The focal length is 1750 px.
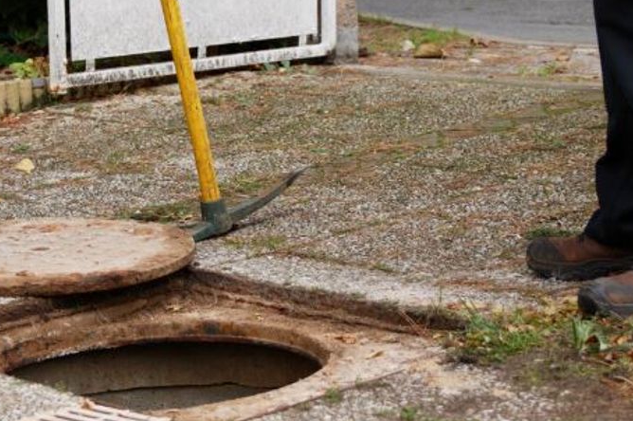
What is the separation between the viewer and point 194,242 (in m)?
4.66

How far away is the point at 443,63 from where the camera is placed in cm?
840

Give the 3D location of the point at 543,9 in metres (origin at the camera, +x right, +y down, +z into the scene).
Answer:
(1.48, -1.32, 11.60)

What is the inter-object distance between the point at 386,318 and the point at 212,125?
2.79m

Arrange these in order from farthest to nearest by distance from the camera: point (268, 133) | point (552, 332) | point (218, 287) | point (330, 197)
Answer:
point (268, 133) > point (330, 197) > point (218, 287) > point (552, 332)

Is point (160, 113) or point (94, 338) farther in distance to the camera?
point (160, 113)

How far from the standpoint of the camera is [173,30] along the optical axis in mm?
4883

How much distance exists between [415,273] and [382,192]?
1.06m

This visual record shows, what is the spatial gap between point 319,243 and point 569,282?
0.77 m

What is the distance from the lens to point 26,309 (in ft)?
13.7

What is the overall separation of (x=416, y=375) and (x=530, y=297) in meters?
0.68

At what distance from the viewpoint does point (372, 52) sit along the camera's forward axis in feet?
28.5

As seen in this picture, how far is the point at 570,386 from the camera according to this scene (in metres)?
3.41

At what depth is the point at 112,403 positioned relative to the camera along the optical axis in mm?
4237

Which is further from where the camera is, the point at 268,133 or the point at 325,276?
the point at 268,133

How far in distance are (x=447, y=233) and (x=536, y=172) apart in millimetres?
900

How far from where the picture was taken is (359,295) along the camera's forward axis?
4113 mm

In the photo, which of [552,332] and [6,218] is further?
[6,218]

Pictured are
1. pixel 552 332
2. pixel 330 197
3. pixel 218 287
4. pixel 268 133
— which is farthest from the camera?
pixel 268 133

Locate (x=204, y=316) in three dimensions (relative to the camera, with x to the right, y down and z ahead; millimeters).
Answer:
(-276, 260, 4290)

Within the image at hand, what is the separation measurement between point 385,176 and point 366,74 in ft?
7.60

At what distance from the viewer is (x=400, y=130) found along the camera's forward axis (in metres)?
6.44

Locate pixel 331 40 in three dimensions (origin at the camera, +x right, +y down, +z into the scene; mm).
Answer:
(68, -792, 8165)
